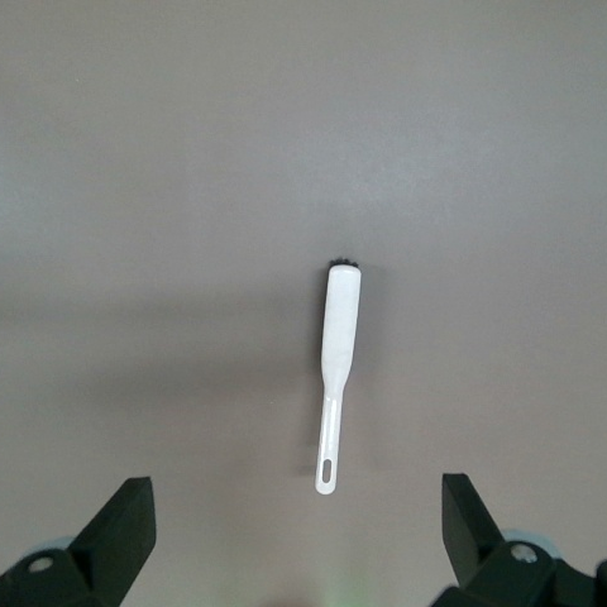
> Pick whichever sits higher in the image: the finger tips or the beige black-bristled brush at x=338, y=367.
In the image, the beige black-bristled brush at x=338, y=367 appears higher than the finger tips.
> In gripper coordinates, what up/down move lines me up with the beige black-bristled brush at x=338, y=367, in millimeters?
Move the gripper 67 millimeters down.
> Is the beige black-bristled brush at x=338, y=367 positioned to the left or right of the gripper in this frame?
Looks like right.
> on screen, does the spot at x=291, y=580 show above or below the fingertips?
In the image, the spot at x=291, y=580 is below the fingertips.
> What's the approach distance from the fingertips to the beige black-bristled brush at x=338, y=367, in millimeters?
That'd be 434 millimeters.
